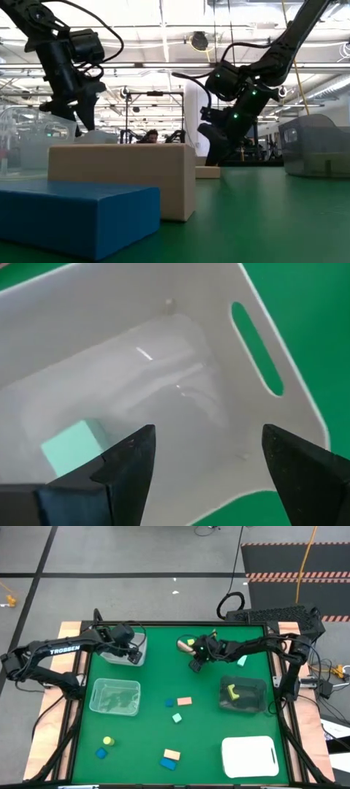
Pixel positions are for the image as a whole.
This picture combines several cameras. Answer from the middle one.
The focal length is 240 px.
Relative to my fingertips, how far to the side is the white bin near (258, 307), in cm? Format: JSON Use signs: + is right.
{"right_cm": 2.4}

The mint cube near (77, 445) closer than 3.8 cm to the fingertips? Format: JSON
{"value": false}

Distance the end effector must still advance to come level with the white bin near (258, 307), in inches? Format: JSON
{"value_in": 1.0}

